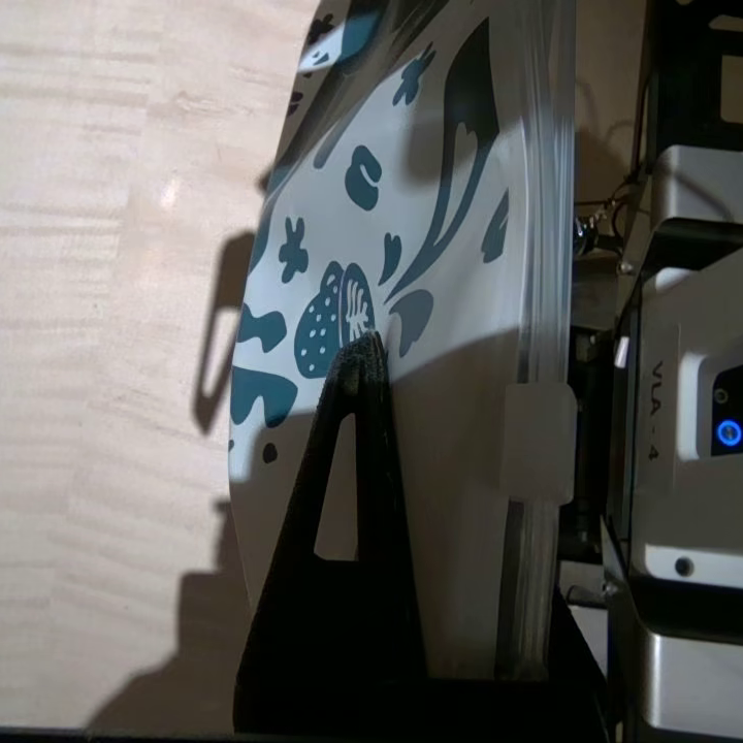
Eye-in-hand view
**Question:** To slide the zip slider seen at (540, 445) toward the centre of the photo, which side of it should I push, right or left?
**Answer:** right

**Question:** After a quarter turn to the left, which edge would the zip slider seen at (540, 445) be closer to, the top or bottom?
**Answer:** top

